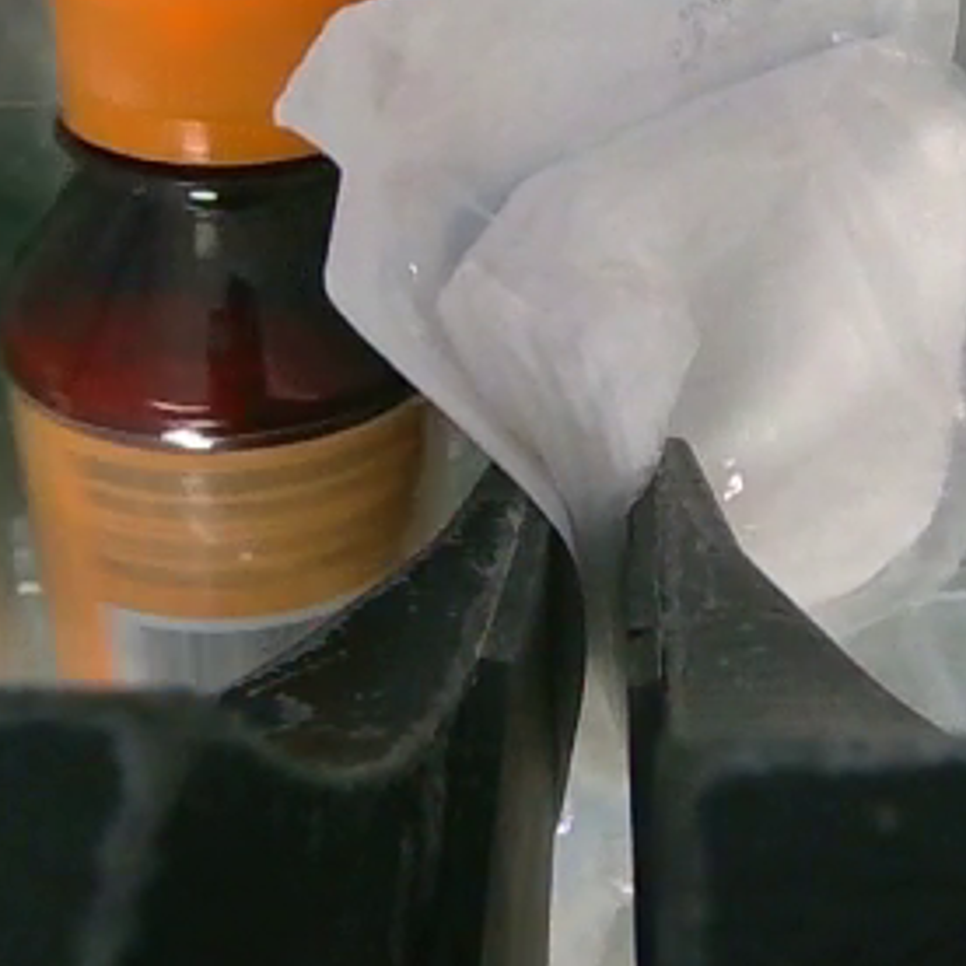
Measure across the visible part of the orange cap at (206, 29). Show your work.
Actual size ≈ 2.4 cm
Endpoints: (54, 29), (320, 29)
Size in the image = 320 − 54 = 266 px
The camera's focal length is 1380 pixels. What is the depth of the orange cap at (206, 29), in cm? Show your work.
Distance = focal length × actual size ÷ size in the image = 1380 × 2.4 ÷ 266 = 12.5 cm
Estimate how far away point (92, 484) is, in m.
0.13
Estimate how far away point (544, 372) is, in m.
0.14
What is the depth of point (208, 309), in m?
0.13
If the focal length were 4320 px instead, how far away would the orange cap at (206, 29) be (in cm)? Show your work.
Distance = focal length × actual size ÷ size in the image = 4320 × 2.4 ÷ 266 = 39.0 cm
